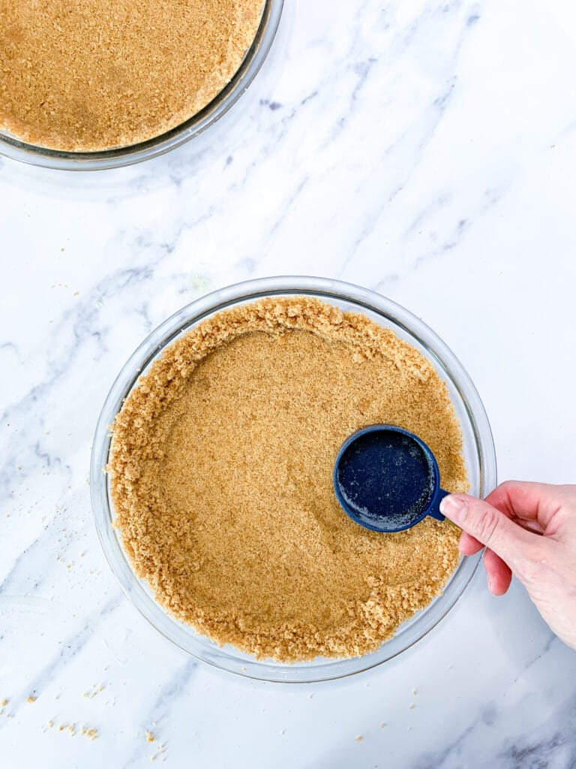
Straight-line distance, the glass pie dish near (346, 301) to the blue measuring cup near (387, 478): 0.108 meters.
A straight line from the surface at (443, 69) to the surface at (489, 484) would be 0.260 meters long.
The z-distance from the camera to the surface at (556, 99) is 0.466 meters.
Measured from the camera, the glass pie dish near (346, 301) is 0.443 meters away.
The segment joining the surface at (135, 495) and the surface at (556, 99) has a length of 0.360 meters.
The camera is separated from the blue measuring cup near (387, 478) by 0.426 meters.
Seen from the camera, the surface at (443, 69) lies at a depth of 0.463 meters.
